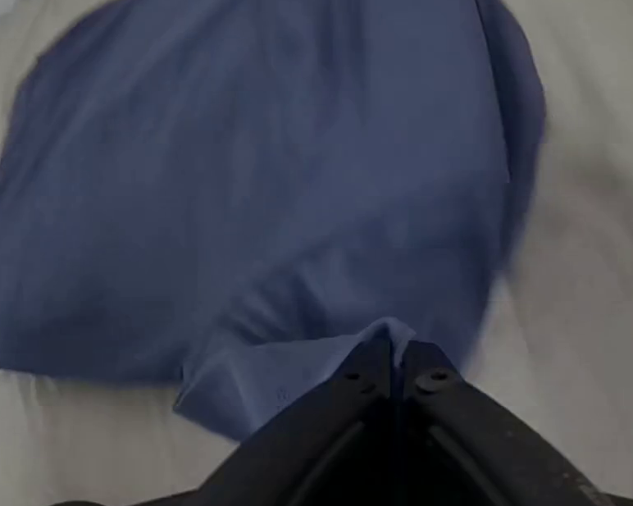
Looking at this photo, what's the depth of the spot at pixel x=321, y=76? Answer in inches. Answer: Its depth is about 10.5 inches.
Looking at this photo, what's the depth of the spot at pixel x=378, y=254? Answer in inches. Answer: Its depth is about 8.4 inches.
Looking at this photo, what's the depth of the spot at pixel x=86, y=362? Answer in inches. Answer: Its depth is about 11.9 inches.
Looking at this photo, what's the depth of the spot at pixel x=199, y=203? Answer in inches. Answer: Its depth is about 11.8 inches.
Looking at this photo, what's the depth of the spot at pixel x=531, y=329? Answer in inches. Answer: Its depth is about 7.2 inches.
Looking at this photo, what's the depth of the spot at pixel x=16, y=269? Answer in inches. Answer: Its depth is about 14.8 inches.
